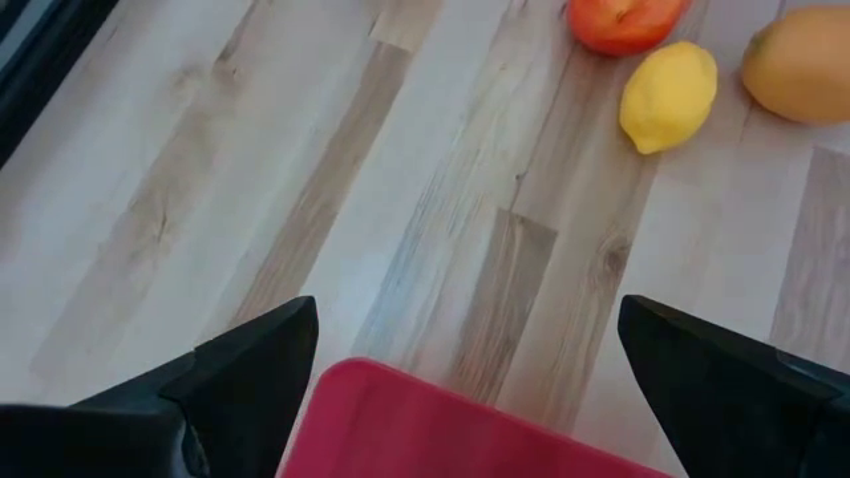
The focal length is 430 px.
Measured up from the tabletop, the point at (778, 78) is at 0.034 m.
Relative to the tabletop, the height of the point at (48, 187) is 0.000 m.
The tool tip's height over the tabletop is 0.148 m.
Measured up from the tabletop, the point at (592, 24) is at 0.034 m.
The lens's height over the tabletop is 0.259 m.
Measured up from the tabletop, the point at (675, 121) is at 0.036 m.
